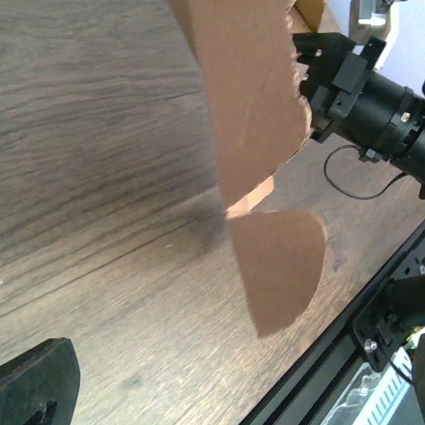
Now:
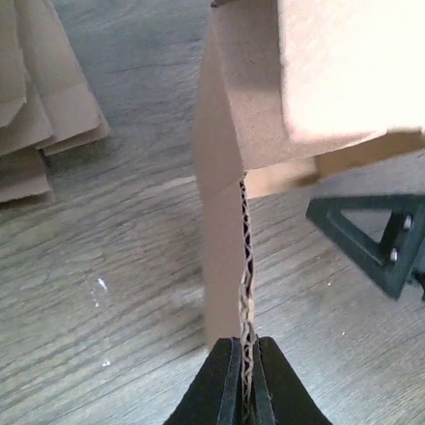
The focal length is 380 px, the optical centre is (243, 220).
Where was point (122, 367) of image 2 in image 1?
[17, 287]
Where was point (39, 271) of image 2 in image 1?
out of view
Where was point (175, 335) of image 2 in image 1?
[79, 252]
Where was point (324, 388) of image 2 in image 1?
[234, 302]
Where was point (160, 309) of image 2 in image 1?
[60, 225]
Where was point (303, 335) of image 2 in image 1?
[211, 253]
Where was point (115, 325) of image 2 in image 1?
[6, 241]
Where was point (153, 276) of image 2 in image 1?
[49, 191]
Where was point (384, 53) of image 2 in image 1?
out of view
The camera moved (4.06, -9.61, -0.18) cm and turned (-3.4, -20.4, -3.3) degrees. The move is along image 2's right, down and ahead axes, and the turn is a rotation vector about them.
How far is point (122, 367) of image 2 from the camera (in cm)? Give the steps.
In image 1: (17, 287)
Lens distortion: small
With the camera's turn undone = (17, 287) rotated by (3.4, 20.4, 3.3) degrees = (172, 249)
Disparity in y = 249 - 367 = -118 px
Pixels from centre = 249 - 220 = 29 px
Depth = (focal length * move down - pixels from centre * move ahead) / disparity = (380 * (-9.61) - 29 * (-0.18)) / (-118) = (-3651.8 - (-5.22)) / (-118) = -3646.58 / (-118) = 30.9 cm
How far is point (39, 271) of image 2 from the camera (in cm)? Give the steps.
In image 1: out of view, so can't triangulate
Depth by eye ~ 30.4 cm
